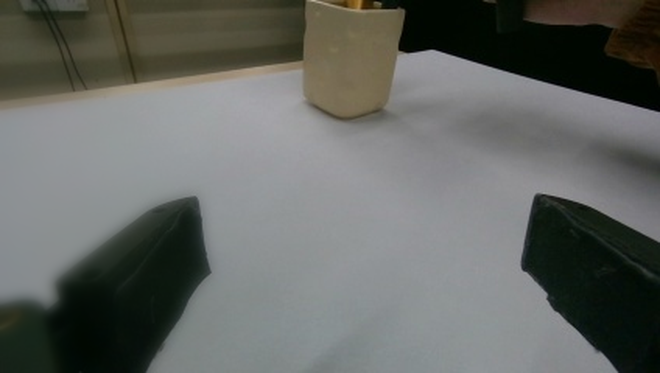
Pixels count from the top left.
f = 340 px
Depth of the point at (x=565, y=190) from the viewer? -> about 28.9 centimeters
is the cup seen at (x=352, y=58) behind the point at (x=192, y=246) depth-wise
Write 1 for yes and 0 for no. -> 1
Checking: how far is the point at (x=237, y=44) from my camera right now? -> about 156.6 centimeters
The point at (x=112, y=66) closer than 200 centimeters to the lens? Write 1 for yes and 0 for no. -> 1
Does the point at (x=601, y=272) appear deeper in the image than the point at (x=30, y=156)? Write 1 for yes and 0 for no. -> 0
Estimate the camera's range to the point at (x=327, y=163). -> about 29.1 centimeters
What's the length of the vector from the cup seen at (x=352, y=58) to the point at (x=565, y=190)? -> about 22.4 centimeters
